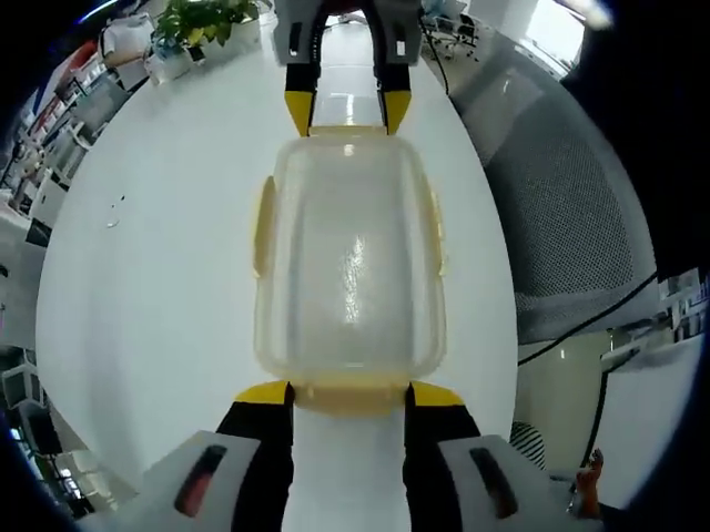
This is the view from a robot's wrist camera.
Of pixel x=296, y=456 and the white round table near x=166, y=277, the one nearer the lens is pixel x=296, y=456.
